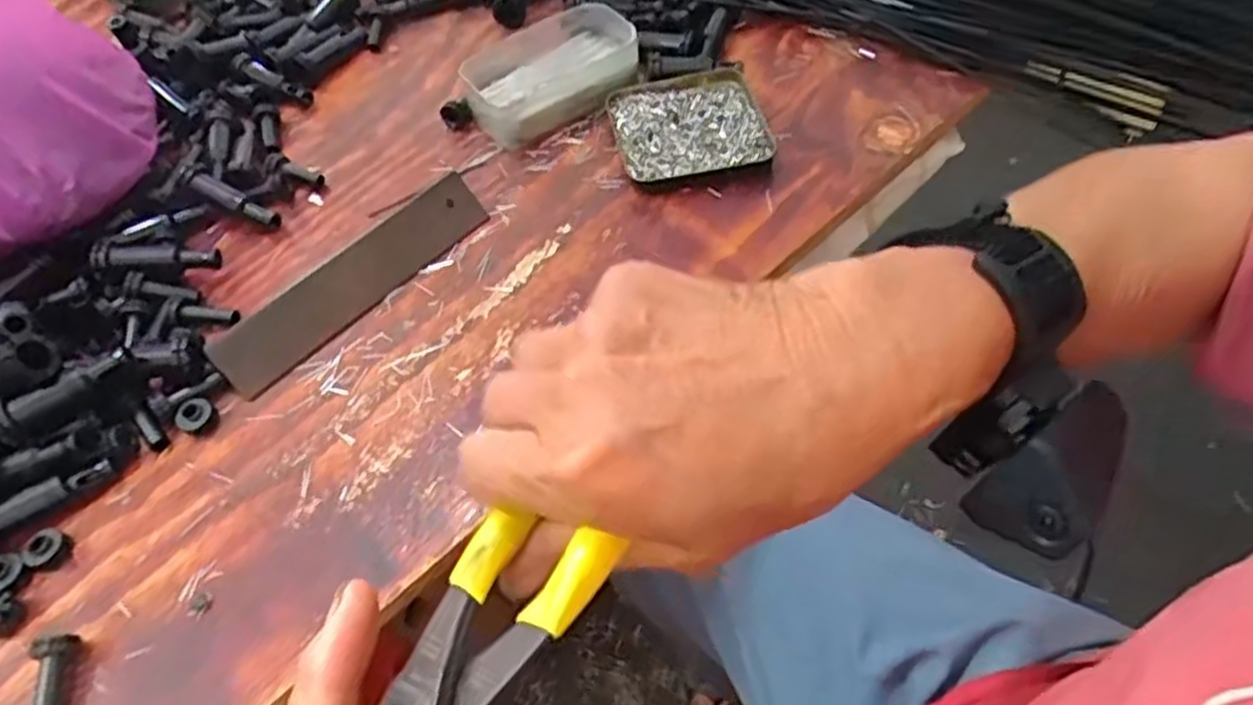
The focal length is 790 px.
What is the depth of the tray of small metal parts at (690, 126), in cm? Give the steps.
Opposite edges: (615, 143), (762, 112)
Physical size ≈ 9.9 cm
Size in pixels = √((762 - 615)² + (143 - 112)²) = 150 px
Distance = focal length × physical size / size in pixels = 790 × 9.9 / 150 = 52.1 cm
